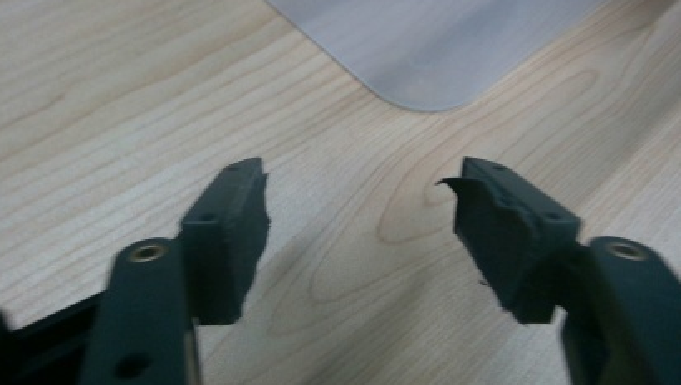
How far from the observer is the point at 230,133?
0.141m

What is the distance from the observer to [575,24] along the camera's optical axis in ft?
0.572

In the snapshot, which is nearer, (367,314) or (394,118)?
(367,314)

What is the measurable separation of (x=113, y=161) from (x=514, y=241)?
137 millimetres

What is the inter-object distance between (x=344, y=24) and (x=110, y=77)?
106mm

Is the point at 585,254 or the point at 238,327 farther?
the point at 238,327

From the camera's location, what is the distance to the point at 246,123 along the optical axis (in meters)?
0.143

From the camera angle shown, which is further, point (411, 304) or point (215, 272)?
point (411, 304)

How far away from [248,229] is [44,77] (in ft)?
0.454

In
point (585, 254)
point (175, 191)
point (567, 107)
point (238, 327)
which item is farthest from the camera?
point (567, 107)

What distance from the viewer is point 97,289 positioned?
0.113 metres

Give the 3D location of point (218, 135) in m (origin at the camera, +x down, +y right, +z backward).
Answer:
(-0.022, -0.048, -0.140)

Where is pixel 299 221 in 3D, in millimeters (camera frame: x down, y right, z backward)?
(10, -14, -125)

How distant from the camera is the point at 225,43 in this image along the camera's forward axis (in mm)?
163

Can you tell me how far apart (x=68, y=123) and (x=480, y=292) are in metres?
0.166

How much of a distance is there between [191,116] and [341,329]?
0.328 ft

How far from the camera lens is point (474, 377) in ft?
0.342

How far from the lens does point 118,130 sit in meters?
0.141

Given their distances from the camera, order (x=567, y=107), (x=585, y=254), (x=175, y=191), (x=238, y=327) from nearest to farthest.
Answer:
1. (x=585, y=254)
2. (x=238, y=327)
3. (x=175, y=191)
4. (x=567, y=107)

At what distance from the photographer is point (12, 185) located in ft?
0.423

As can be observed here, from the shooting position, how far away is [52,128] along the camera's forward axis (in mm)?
140

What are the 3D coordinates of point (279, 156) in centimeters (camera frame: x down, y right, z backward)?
(-1.3, -2.3, -13.6)
